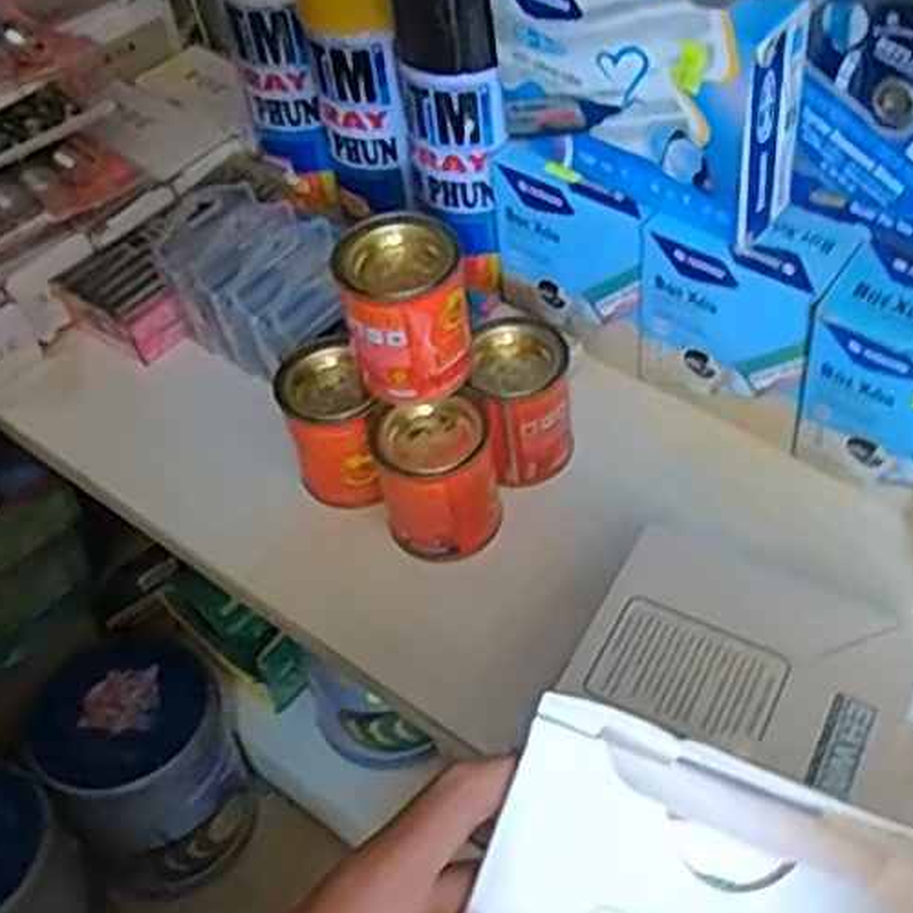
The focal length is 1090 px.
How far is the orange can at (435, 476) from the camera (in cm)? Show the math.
Opposite edges: (422, 402), (454, 561)
True size ≈ 7.6 cm
Size in the image = sqrt((454 - 422)^2 + (561 - 402)^2) = 162 px
Depth = focal length * true size / size in the image = 1090 * 7.6 / 162 = 51.1 cm
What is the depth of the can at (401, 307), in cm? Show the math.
Opposite edges: (400, 213), (400, 403)
True size ≈ 8.7 cm
Size in the image = 403 - 213 = 190 px
Depth = focal length * true size / size in the image = 1090 * 8.7 / 190 = 49.9 cm
